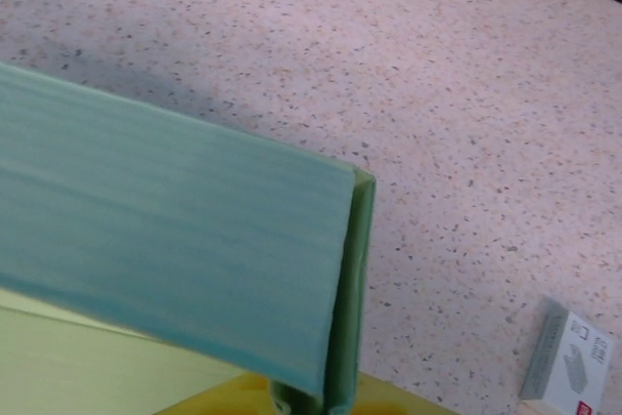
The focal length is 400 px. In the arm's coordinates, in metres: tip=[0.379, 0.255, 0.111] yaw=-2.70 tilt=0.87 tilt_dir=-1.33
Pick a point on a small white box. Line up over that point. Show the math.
Small white box: at (566, 375)
Spot straight below the gripper: (302, 384)
Gap right in the image ≈ 0.158 m
Gap up in the image ≈ 0.007 m
Image right, in the arm's axes = (cos(yaw), sin(yaw)) = (cos(-2.70), sin(-2.70)) = (-0.904, -0.427)
Image up, in the arm's axes = (-sin(yaw), cos(yaw)) = (0.427, -0.904)
Move = gap right × image right + gap up × image up = 0.158 × (-0.904, -0.427) + 0.007 × (0.427, -0.904) = (-0.140, -0.074) m
Target = tip + move = (0.379, 0.255) + (-0.140, -0.074) = (0.239, 0.181) m
Distance to move = √((-0.140)² + (-0.074)²) = 0.158 m
Already lined up (within 0.02 m)? 0.158 ≥ 0.02, so no
